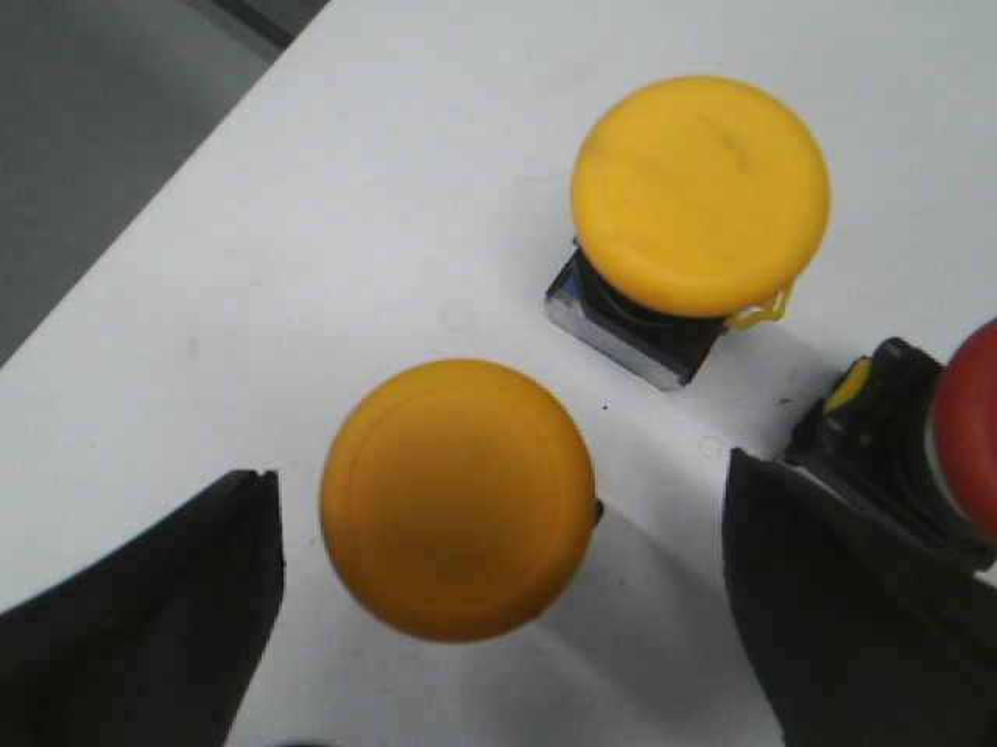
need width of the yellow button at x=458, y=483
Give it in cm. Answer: 3.8
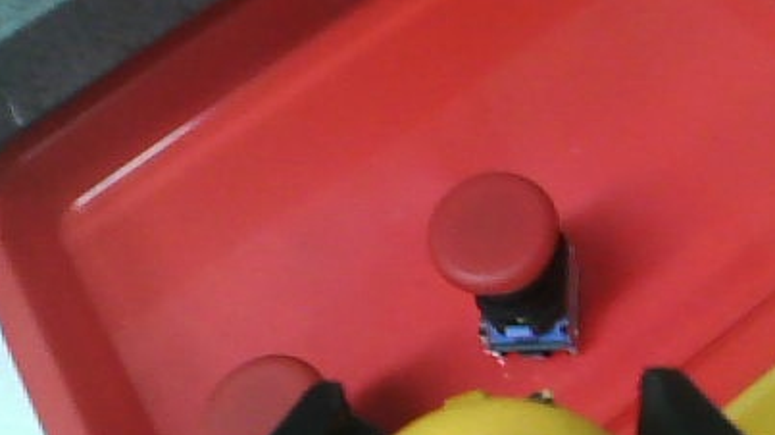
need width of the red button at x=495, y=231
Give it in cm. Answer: 3.7
